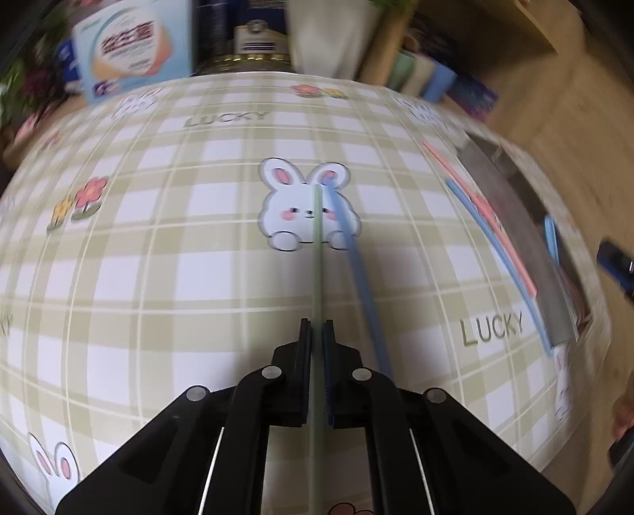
Operator: How far apart, point to point, are the spot at pixel column 367, row 219 and the blue chopstick at column 357, row 269? (in centimetres)
Robot: 4.5cm
Operator: What's the depth to the blue chopstick at column 357, row 269? (in centimetres)
Robot: 15.5cm
Operator: How far would I have to move to get from the spot at pixel column 154, row 304 to the green chopstick at column 317, row 254 in a straight line? (in centimetres)
Robot: 10.7cm
Operator: Which is farther away in this picture, the spot at pixel column 154, row 304 or the green chopstick at column 317, row 254?
Robot: the green chopstick at column 317, row 254
Operator: Can you tell how far the spot at pixel column 161, row 376 is from the camera? (in centimetres)
Robot: 10.2cm
Operator: Say the depth of the spot at pixel column 282, row 351. (in centimetres)
Robot: 9.6cm
Operator: quick check: the spot at pixel column 151, row 314 or the spot at pixel column 387, row 188 closer to cam?
Robot: the spot at pixel column 151, row 314
Operator: The spot at pixel column 282, row 351 is how far from the spot at pixel column 387, row 188? (in centimetres)
Robot: 16.5cm
